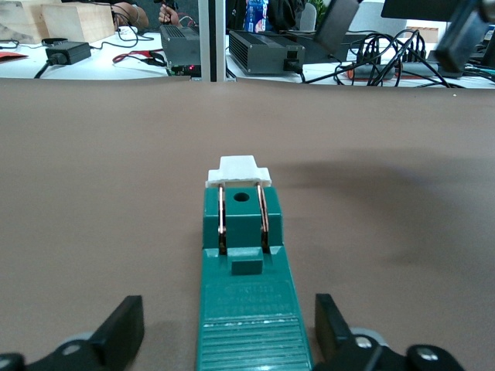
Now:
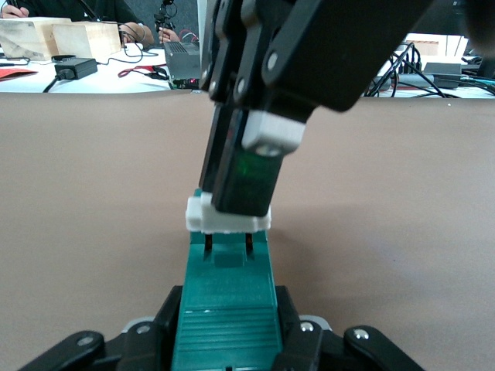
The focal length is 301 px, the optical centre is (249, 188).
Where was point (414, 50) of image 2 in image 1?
[418, 38]
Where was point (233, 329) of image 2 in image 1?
[255, 345]
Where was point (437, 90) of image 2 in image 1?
[441, 80]
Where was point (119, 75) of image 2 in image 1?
[114, 60]
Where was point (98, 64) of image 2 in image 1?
[91, 48]
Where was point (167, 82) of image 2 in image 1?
[165, 68]
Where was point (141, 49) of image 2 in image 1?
[136, 33]
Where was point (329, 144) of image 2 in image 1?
[336, 136]
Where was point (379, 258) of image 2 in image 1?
[394, 259]
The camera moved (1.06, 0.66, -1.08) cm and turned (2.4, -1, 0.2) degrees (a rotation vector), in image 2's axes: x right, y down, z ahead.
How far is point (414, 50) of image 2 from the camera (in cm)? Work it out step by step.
Match in image 1: (418, 38)
Lens distortion: small
Corrected for the turn = (418, 38) rotated by (-2.4, 1, -0.2) degrees = (421, 51)
Disparity in x = 421 - 414 = 7 px, too small to triangulate
Estimated depth ≈ 66.2 cm
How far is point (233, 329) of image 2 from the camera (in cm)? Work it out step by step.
Match in image 1: (255, 345)
Lens distortion: small
Corrected for the turn = (255, 345) rotated by (-2.4, 1, -0.2) degrees = (261, 361)
Disparity in y = 361 - 329 = 32 px
Pixels from centre = 361 - 188 = 173 px
Depth = (focal length × move down - pixels from centre × move ahead) / disparity = (301 × 0.66 - 173 × (-1.08)) / 32 = (198.66 - (-186.84)) / 32 = 385.5 / 32 = 12.0 cm
